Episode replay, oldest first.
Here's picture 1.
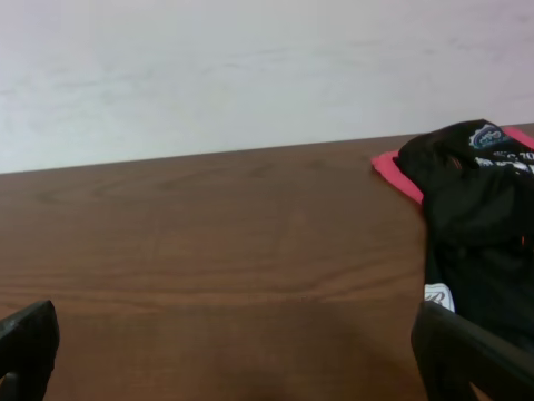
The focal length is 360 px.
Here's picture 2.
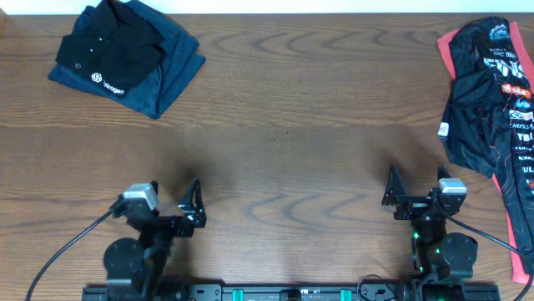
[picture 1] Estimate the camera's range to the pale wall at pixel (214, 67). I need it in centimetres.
about 53.7 cm
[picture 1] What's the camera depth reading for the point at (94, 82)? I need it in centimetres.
about 53.7 cm
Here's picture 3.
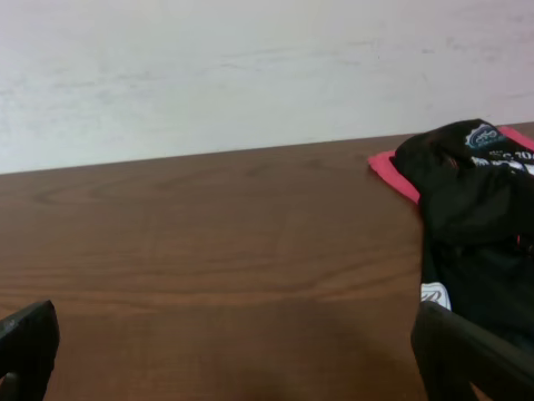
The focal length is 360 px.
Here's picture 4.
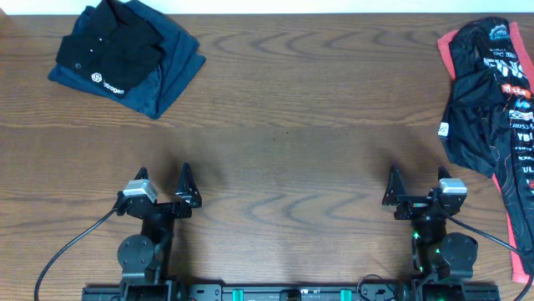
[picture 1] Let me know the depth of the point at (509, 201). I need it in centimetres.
about 37.3 cm
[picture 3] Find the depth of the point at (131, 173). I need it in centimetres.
about 56.2 cm
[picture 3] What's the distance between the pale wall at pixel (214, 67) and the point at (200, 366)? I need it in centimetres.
about 42.2 cm
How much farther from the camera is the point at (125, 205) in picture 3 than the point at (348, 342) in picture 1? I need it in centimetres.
19.4 cm
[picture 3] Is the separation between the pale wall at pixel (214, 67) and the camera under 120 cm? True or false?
true
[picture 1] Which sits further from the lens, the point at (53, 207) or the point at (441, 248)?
the point at (53, 207)
